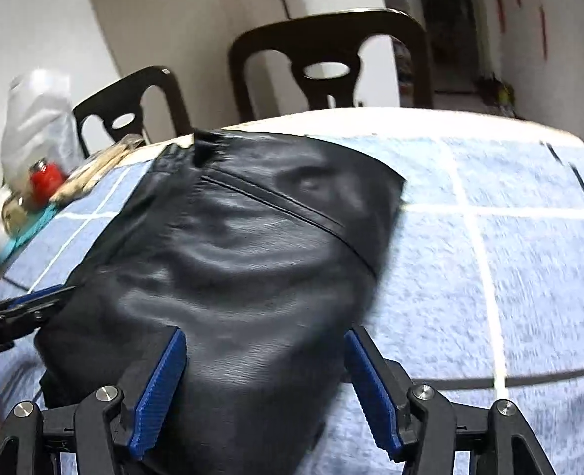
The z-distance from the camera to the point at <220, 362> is 11.4cm.
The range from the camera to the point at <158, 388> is 7.7cm.
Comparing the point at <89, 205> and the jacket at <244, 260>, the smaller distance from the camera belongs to the jacket at <244, 260>.
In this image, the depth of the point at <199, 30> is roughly 82.1cm.
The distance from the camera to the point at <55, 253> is 34.0cm.
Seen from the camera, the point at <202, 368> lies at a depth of 11.0cm.
